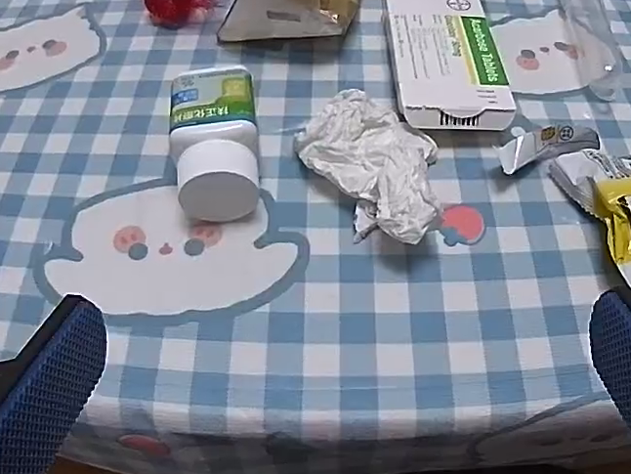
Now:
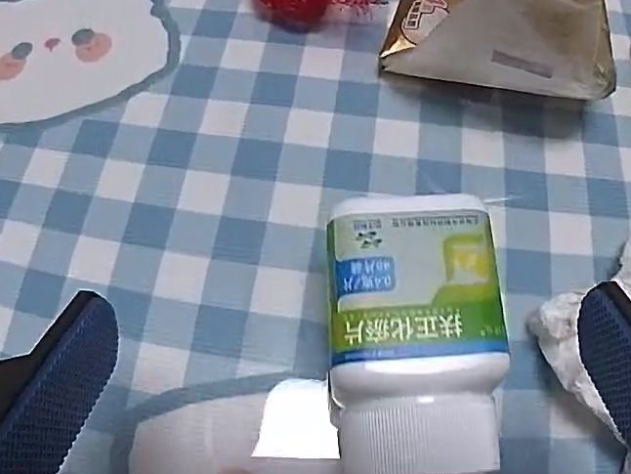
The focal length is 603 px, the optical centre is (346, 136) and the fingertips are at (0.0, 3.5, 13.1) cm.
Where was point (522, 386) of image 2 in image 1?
[290, 177]
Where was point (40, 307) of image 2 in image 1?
[27, 168]
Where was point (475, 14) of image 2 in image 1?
out of view
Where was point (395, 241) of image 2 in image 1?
[199, 83]
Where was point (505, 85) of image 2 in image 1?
[283, 34]
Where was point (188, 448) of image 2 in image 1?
[104, 219]
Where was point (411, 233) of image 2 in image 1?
[207, 79]
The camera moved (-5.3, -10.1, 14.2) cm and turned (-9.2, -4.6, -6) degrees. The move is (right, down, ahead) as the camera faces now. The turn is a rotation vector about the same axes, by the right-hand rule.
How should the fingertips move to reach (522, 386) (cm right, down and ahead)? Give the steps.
In image 1: (290, 177)
Lens distortion: too large to triangulate
Depth by eye: about 15.7 cm
Right of the camera: about 5.0 cm
Down from the camera: about 7.2 cm
Offset = (right, down, depth) - fingertips = (5.0, 7.2, 15.7) - (0.0, 3.5, 13.1) = (5.0, 3.7, 2.6) cm
Between the fingers? no
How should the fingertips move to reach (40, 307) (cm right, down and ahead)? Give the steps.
In image 1: (27, 168)
Lens distortion: too large to triangulate
Depth by eye: about 16.4 cm
Right of the camera: about -9.5 cm
Down from the camera: about 5.3 cm
Offset = (right, down, depth) - fingertips = (-9.5, 5.3, 16.4) - (0.0, 3.5, 13.1) = (-9.5, 1.8, 3.3) cm
Between the fingers? no
